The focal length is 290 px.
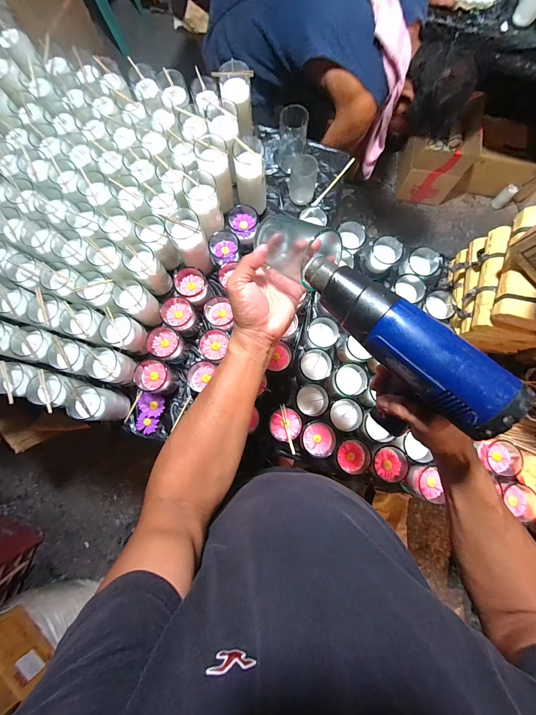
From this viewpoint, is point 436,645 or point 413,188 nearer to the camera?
point 436,645

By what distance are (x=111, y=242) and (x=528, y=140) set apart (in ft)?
6.264

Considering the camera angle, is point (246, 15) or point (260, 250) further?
point (246, 15)

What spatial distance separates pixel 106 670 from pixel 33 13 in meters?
2.124

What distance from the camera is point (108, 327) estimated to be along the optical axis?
589mm

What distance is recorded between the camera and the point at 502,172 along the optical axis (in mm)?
1396

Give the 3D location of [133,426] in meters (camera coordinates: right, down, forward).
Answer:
(-0.308, 0.158, 0.655)

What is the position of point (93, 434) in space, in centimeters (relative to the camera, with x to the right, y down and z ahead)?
(-76.3, 33.7, 125.2)

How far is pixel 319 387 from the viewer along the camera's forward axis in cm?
61.0

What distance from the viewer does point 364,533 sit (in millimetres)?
305

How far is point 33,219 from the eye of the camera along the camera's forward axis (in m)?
0.650

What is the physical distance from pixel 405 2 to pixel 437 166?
761 mm

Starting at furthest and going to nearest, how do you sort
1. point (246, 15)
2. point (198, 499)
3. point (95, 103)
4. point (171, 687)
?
point (246, 15) > point (95, 103) > point (198, 499) > point (171, 687)

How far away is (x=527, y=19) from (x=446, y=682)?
1.593m

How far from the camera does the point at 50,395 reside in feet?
1.839

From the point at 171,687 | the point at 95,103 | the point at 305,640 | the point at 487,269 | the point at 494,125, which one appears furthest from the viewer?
the point at 494,125

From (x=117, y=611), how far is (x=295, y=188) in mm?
858

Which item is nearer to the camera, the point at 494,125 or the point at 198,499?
the point at 198,499

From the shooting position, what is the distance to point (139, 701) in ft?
0.498

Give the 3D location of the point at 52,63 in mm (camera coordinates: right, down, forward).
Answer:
(-533, -727, 706)

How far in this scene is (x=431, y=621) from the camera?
23.0cm

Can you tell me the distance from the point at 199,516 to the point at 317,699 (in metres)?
0.202

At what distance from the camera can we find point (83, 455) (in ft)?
4.068
